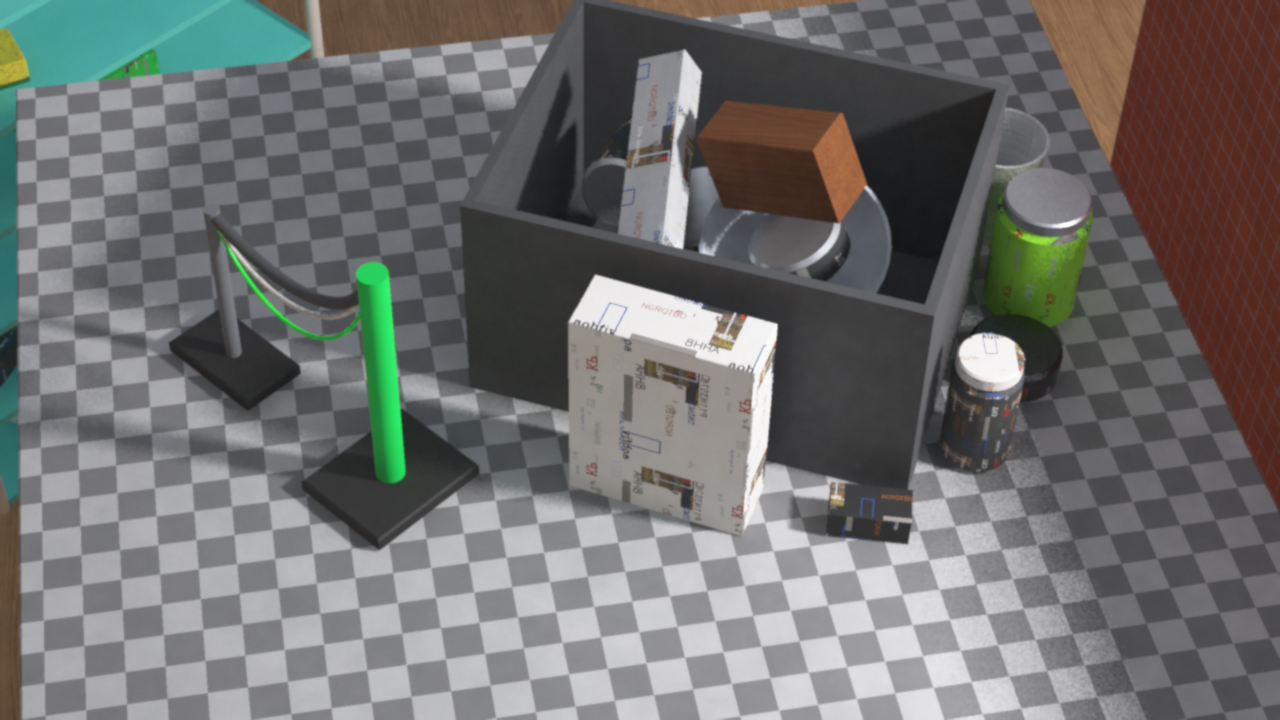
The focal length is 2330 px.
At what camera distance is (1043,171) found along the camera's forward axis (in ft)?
6.89

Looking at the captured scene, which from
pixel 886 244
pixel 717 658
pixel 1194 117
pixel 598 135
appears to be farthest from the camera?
pixel 1194 117

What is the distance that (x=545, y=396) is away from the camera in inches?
81.14

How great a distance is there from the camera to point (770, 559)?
1.96 meters

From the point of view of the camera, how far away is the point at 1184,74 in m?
2.49

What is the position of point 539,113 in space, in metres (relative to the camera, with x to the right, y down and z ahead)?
(-0.089, -0.217, 2.059)

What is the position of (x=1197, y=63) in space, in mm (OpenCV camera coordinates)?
(584, -311, 2447)

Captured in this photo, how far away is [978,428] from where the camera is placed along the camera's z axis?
6.489 ft

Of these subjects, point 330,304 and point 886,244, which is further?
point 886,244

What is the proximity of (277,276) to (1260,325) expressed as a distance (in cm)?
102.7

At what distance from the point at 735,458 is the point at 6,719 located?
4.323 ft

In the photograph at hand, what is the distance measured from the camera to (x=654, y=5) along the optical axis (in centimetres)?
383.4

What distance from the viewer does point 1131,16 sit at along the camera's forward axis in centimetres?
383.6

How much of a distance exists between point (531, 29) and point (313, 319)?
1.72m

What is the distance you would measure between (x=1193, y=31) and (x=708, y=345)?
86.6 centimetres

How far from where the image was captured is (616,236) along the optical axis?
1.90 metres

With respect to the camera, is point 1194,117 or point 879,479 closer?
point 879,479
